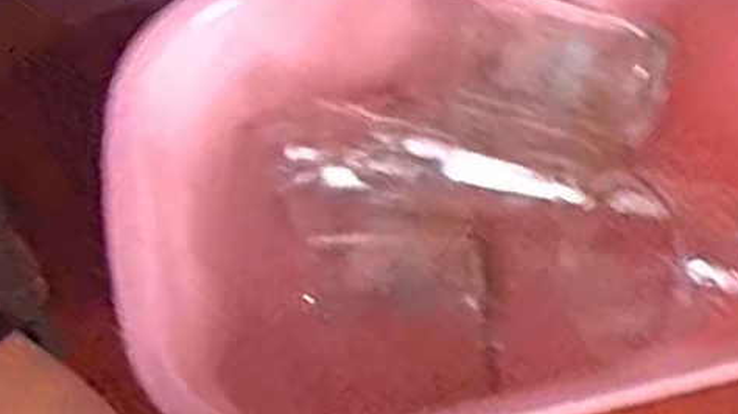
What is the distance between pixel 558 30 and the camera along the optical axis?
0.426 meters

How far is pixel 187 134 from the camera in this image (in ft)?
1.619

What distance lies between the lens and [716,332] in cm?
36.9

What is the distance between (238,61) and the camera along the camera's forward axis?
1.610ft

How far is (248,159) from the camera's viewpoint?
511 millimetres

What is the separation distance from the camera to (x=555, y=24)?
425 mm

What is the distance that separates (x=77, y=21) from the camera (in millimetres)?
684

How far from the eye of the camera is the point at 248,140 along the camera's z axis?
0.510m

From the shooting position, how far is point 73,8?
67.7cm
